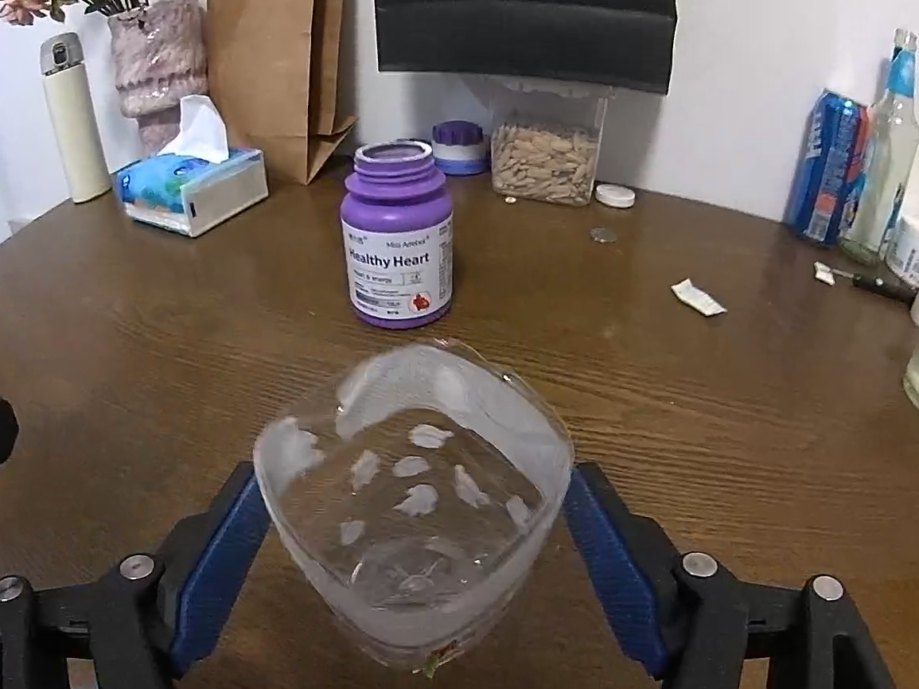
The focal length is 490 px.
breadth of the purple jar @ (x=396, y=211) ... 5.9 centimetres.
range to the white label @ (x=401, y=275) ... 26.7 centimetres.
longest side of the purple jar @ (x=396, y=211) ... 10.8 centimetres.
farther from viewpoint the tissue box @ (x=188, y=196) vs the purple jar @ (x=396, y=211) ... The tissue box.
